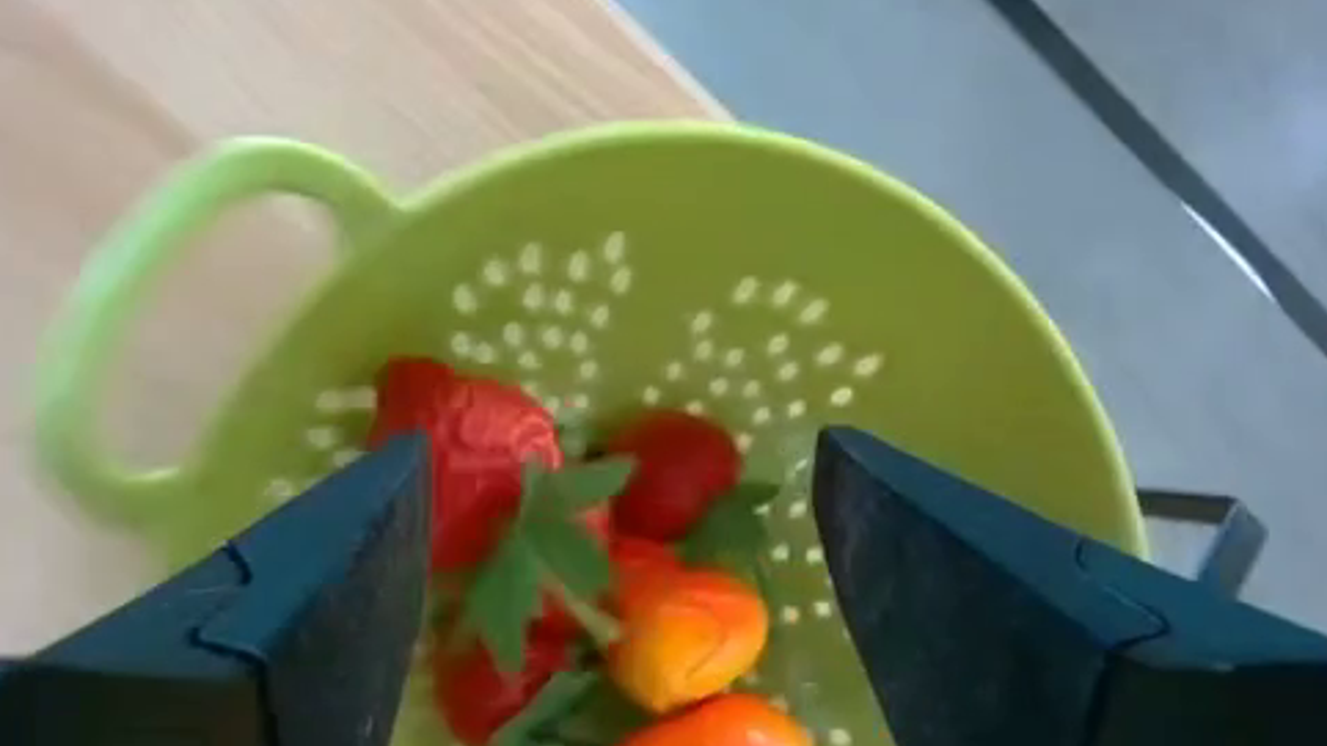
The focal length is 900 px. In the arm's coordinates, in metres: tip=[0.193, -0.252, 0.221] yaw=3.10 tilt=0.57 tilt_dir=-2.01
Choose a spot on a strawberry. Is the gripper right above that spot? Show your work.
Strawberry: at (469, 455)
Spot straight below the gripper: (556, 477)
Gap right in the image ~ -0.015 m
Gap up in the image ~ 0.003 m
Image right, in the arm's axes = (cos(yaw), sin(yaw)) = (cos(3.10), sin(3.10)) = (-0.999, 0.042)
Image up, in the arm's axes = (-sin(yaw), cos(yaw)) = (-0.042, -0.999)
Move = gap right * image right + gap up * image up = -0.015 * (-0.999, 0.042) + 0.003 * (-0.042, -0.999) = (0.015, -0.004) m
New position = tip + move = (0.193, -0.252) + (0.015, -0.004) = (0.208, -0.256) m
Length of the move = sqrt(0.015**2 + (-0.004)**2) = 0.016 m
Lined up (within 0.02 m)? 0.016 < 0.02, so yes
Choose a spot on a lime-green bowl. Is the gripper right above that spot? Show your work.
Lime-green bowl: at (929, 359)
Spot straight below the gripper: (556, 477)
Gap right in the image ~ 0.066 m
Gap up in the image ~ 0.021 m
Image right, in the arm's axes = (cos(yaw), sin(yaw)) = (cos(3.10), sin(3.10)) = (-0.999, 0.042)
Image up, in the arm's axes = (-sin(yaw), cos(yaw)) = (-0.042, -0.999)
Move = gap right * image right + gap up * image up = 0.066 * (-0.999, 0.042) + 0.021 * (-0.042, -0.999) = (-0.067, -0.018) m
New position = tip + move = (0.193, -0.252) + (-0.067, -0.018) = (0.126, -0.270) m
Length of the move = sqrt((-0.067)**2 + (-0.018)**2) = 0.069 m
Lined up (within 0.02 m)? 0.069 >= 0.02, so no
